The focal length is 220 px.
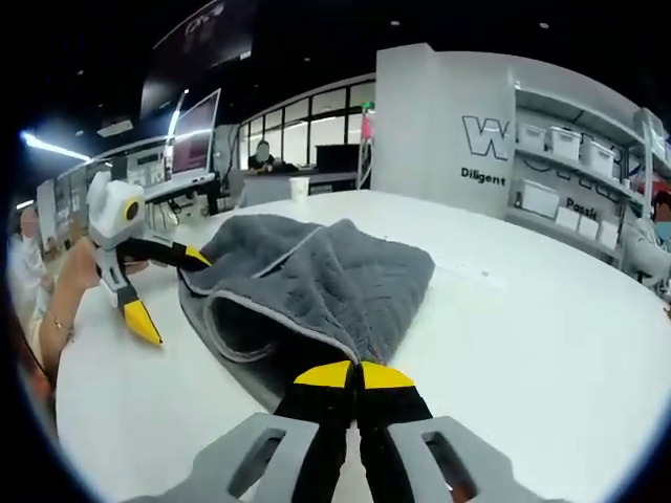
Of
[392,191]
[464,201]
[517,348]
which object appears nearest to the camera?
[517,348]

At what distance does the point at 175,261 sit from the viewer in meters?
0.240

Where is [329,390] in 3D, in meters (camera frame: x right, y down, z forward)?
(-0.007, 0.050, 0.076)

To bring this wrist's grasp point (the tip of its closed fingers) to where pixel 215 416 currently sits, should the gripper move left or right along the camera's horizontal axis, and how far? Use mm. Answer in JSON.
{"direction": "left", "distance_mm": 104}

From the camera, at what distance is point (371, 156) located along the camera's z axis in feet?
8.365

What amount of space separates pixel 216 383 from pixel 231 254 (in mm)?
199

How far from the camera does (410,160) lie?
2.418m

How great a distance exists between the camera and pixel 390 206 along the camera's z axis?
0.734m

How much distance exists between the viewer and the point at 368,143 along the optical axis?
96.60 inches

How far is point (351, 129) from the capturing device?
343.1cm

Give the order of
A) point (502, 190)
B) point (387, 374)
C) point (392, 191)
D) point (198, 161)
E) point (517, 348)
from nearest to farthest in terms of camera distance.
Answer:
point (387, 374), point (517, 348), point (198, 161), point (502, 190), point (392, 191)

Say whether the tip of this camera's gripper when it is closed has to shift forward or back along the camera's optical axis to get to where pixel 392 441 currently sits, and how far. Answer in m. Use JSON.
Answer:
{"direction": "back", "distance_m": 0.081}

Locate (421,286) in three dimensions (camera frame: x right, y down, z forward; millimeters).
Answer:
(79, 26, 226)

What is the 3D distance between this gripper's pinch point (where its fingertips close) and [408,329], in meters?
0.091

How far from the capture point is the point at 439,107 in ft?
6.493

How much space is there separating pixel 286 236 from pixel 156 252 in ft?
0.654

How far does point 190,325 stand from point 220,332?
6.0 centimetres

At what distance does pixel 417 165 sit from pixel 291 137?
132.02 inches

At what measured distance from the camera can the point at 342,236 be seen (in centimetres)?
27.6

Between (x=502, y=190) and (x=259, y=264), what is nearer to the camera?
(x=259, y=264)

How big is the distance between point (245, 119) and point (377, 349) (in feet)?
22.918

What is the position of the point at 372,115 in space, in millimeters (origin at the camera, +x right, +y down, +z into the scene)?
(329, -1905, 2441)

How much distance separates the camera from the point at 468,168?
6.843 ft

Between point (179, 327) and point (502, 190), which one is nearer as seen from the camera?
point (179, 327)

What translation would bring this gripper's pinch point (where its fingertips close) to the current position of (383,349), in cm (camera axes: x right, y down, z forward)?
(1.7, 1.5, 3.9)

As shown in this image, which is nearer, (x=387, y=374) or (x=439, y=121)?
(x=387, y=374)

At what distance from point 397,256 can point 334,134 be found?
4185 millimetres
